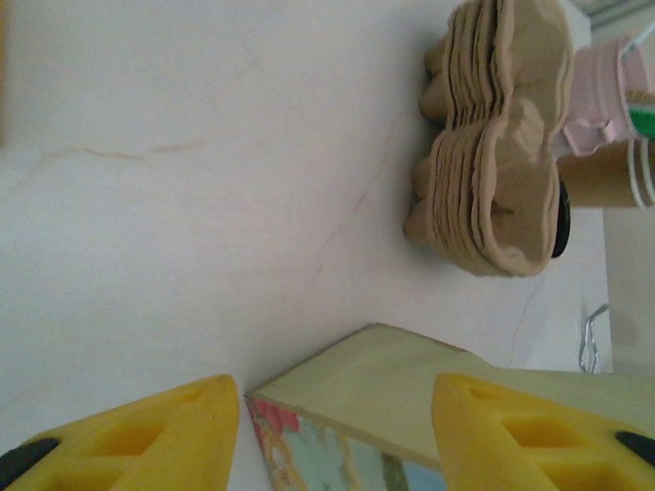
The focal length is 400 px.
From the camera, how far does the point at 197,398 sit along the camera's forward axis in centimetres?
7.9

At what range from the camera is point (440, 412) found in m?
0.088

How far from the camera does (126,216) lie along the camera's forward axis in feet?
0.641

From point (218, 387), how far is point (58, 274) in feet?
0.444

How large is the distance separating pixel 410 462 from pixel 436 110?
270 millimetres

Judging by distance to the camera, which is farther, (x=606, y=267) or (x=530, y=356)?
(x=606, y=267)

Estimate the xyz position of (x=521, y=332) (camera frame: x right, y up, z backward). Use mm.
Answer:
(210, -96, -435)

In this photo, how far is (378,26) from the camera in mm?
315

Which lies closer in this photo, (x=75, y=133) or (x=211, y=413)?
(x=211, y=413)

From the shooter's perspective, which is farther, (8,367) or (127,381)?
(127,381)

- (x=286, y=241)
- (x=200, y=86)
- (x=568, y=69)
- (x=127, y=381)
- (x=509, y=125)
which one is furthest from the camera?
(x=568, y=69)

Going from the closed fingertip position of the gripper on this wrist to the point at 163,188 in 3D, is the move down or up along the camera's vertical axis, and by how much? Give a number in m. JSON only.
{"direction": "up", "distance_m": 0.064}

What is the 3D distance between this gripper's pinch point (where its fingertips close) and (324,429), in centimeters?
9.1

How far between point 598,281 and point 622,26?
1.353 feet

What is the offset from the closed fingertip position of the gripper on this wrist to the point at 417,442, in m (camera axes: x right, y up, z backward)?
(0.031, -0.038, -0.055)

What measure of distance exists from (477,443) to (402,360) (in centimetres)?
15.8

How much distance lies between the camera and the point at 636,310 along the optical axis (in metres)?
0.638

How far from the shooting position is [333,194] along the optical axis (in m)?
0.278

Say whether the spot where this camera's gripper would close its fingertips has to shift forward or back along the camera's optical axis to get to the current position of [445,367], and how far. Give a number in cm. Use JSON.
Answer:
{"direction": "forward", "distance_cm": 11.1}

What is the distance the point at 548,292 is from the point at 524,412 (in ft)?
1.545

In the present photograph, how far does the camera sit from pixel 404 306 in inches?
12.52

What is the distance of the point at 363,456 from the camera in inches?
6.25

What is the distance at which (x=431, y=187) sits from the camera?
280mm

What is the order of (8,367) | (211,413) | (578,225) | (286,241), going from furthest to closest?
(578,225) > (286,241) > (8,367) > (211,413)

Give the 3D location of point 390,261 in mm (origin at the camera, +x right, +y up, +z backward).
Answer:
(48, -13, -310)

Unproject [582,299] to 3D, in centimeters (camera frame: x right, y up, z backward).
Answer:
(35.0, -7.5, -54.8)

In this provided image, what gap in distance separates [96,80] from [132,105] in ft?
0.060
